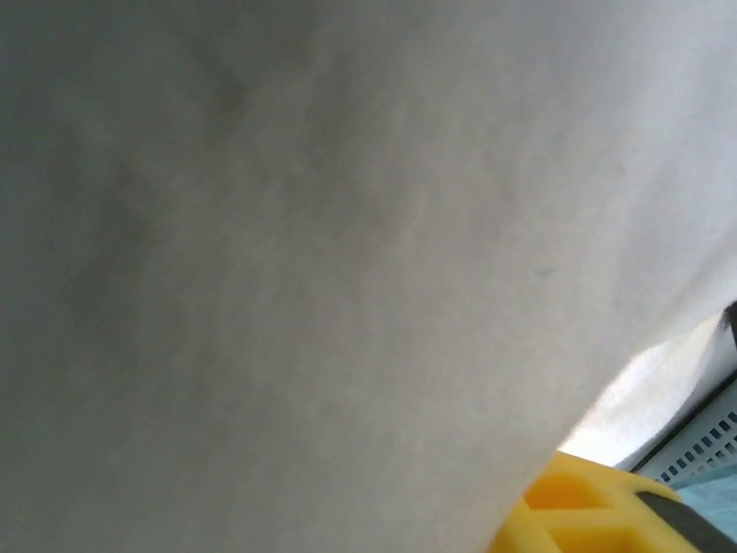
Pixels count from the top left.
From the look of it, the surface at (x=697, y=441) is 37.2 centimeters from the camera.
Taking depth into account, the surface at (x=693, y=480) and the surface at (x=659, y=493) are 40.0 centimeters apart.
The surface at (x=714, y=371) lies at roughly 30.9 centimeters from the camera.
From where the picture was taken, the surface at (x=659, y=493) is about 6.3 centimeters away.
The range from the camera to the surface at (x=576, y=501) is 6.4 centimeters.
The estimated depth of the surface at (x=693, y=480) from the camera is 36.3 centimeters.
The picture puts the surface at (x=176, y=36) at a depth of 4.0 centimeters.
